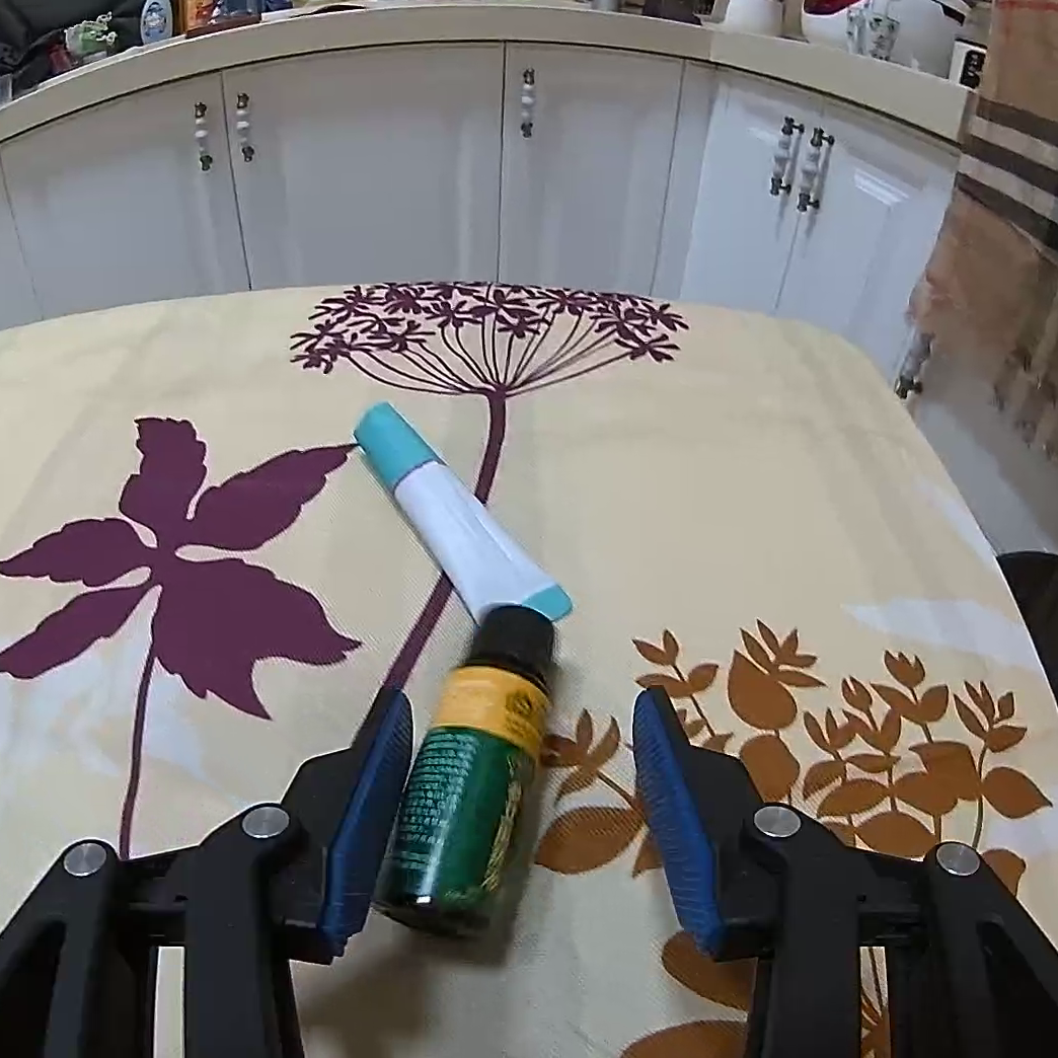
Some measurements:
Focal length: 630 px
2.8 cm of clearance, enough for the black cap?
Yes.
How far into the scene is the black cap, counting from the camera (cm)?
13 cm.
